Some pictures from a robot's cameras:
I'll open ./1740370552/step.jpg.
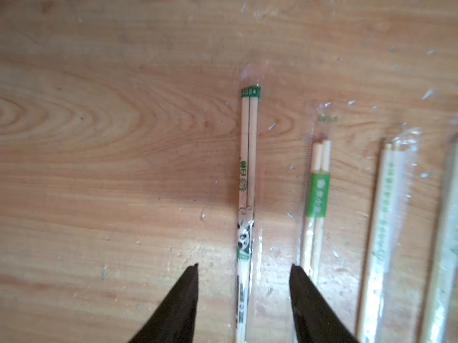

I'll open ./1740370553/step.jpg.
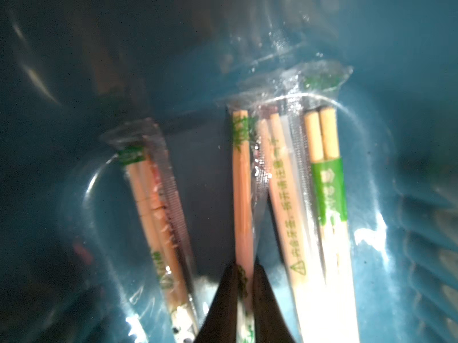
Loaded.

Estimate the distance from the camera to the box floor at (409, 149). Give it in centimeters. Approximately 7 centimetres
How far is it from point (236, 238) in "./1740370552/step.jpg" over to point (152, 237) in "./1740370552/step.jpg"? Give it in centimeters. Approximately 6 centimetres
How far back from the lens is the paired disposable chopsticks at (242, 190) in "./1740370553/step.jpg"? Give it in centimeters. Approximately 7 centimetres
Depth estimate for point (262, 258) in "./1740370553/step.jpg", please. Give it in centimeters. Approximately 8 centimetres
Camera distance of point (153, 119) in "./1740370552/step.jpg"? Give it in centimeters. Approximately 13 centimetres
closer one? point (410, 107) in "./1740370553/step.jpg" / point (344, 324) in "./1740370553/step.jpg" Point (410, 107) in "./1740370553/step.jpg"
